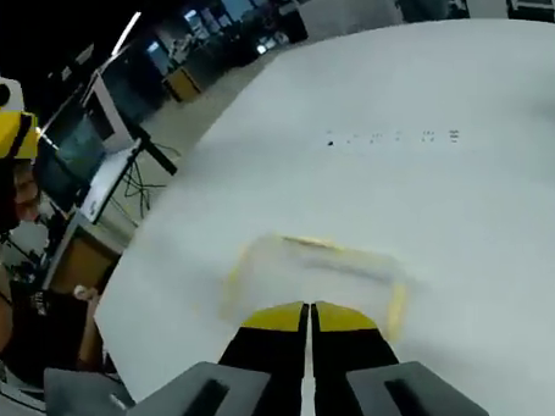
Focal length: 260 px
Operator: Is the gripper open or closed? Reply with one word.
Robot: Closed
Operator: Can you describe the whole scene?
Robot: A gripper with yellow and black fingertips points over a large white tabletop, which has a blurry yellowish outline and a row of small dark marks on it. A person in a dark shirt is partly visible at the left edge. Behind the table is a cluttered indoor room with furniture, cables and equipment.
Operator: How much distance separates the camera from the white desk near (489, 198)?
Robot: Estimated at 0.225 metres.
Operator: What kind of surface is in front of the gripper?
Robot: A large white tabletop
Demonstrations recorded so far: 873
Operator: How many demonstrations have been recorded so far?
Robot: So far, 873 demonstrations have been recorded.
